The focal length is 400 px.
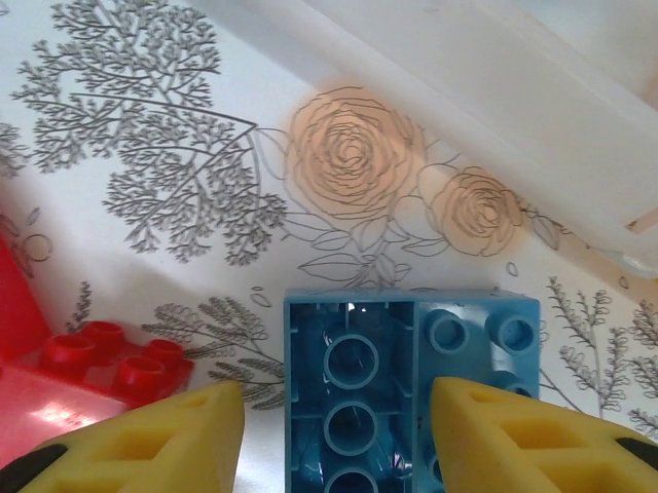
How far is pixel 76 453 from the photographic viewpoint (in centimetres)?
6.1

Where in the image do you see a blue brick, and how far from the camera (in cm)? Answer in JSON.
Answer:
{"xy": [411, 380], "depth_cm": 9.6}

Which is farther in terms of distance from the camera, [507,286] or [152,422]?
[507,286]

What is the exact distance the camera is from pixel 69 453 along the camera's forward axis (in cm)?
6.1

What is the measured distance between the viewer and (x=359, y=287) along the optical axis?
11.7 cm

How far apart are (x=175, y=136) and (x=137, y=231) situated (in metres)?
0.029

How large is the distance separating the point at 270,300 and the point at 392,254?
0.037 meters

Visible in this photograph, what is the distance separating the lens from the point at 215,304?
113 mm

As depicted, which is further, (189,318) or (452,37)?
(189,318)

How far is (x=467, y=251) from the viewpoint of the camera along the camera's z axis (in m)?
0.120

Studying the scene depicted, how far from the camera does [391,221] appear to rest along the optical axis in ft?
0.386

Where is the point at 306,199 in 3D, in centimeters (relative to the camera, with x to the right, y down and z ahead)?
(-0.7, -1.3, 11.5)

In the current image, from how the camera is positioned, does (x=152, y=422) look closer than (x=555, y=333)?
Yes

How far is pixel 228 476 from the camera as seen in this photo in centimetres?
8.4

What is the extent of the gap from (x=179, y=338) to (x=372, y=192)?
69 millimetres

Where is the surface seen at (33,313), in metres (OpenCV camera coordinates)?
(-0.078, 0.018, 0.104)

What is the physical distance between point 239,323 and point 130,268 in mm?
34

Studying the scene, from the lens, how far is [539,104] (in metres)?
0.080
